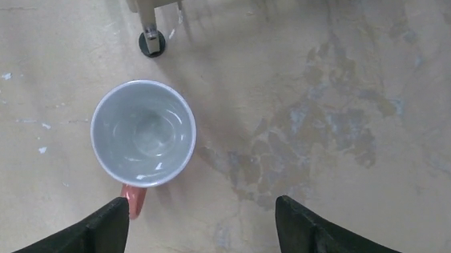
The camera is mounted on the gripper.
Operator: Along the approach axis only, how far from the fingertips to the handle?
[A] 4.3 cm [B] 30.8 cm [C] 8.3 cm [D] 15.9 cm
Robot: [A] 4.3 cm
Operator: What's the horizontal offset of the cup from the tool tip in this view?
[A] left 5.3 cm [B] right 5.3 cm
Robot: [A] left 5.3 cm
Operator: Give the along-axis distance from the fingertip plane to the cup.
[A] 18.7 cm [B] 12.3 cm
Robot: [B] 12.3 cm
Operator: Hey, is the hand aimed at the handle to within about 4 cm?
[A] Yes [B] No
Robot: [B] No
